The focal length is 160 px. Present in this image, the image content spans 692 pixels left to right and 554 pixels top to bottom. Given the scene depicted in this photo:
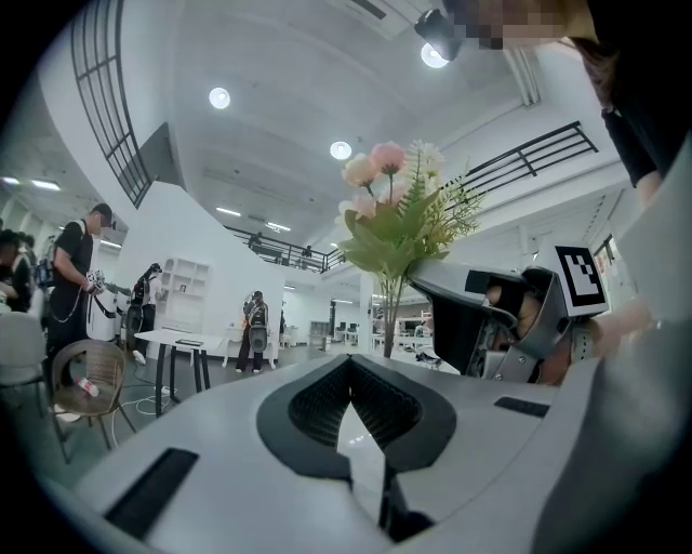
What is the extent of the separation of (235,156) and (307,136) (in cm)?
210.5

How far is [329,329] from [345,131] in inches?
235.22

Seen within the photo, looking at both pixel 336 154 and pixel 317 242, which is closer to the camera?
pixel 336 154

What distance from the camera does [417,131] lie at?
110.71 inches

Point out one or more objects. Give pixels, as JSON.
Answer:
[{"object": "bouquet", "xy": [395, 211]}]

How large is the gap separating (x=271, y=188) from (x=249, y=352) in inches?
191.46

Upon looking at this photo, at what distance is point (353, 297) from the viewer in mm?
5851

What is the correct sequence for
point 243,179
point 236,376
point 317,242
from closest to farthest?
point 236,376
point 243,179
point 317,242

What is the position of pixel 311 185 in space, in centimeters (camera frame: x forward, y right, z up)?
(472.8, -109.3, 290.4)

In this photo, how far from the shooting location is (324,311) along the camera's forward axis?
579.5cm

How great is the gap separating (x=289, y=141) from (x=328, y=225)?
3216 millimetres

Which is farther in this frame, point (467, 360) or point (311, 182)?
point (311, 182)

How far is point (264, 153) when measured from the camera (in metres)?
3.467

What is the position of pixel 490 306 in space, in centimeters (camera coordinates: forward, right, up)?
(10.5, 11.5, -2.4)

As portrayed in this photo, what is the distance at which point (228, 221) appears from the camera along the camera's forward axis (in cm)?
507.3

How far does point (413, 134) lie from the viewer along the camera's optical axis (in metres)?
2.912

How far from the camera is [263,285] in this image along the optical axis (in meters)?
3.217

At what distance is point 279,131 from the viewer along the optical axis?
2959mm
